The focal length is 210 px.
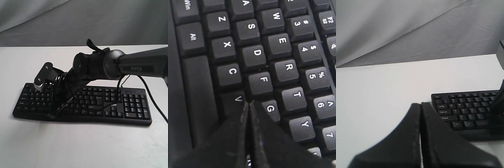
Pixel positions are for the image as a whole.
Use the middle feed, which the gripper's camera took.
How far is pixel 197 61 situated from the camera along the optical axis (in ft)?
0.44

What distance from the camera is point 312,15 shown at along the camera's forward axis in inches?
5.84

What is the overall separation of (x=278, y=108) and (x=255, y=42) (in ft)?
0.15

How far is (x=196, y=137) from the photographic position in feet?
0.42

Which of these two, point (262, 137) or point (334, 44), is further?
point (334, 44)

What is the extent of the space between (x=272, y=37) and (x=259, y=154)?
0.09 metres

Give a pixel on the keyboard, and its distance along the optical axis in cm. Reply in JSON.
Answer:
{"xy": [279, 43], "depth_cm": 14.1}

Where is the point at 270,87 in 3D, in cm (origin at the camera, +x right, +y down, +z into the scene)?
(1.2, 0.2, 13.5)

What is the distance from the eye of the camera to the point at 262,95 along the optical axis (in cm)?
13.5

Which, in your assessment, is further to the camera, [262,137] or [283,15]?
[283,15]

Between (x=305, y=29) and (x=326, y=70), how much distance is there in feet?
0.11

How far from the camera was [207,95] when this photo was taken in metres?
0.13

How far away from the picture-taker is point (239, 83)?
13.4 cm

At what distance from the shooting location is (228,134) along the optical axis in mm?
80

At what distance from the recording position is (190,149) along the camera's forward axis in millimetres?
129

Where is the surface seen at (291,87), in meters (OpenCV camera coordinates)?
(0.026, 0.002, 0.137)

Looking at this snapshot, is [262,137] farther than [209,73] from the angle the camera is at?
No

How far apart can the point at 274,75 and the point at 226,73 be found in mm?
31
